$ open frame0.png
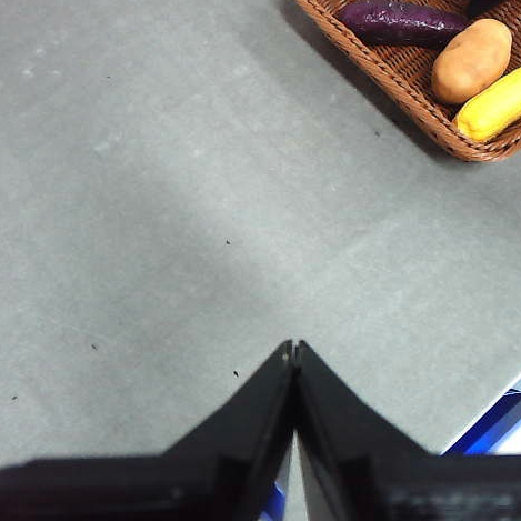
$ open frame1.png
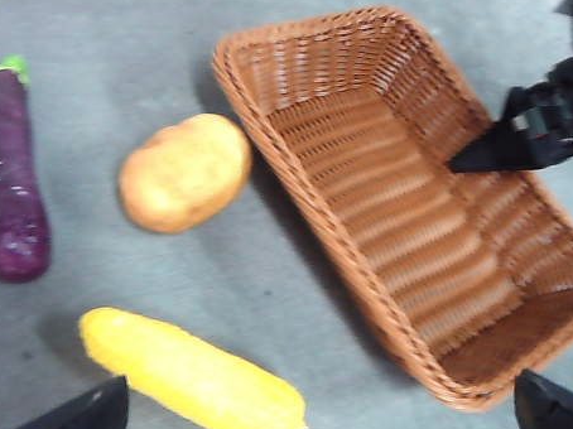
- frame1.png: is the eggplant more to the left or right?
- left
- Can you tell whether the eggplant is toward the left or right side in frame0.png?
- right
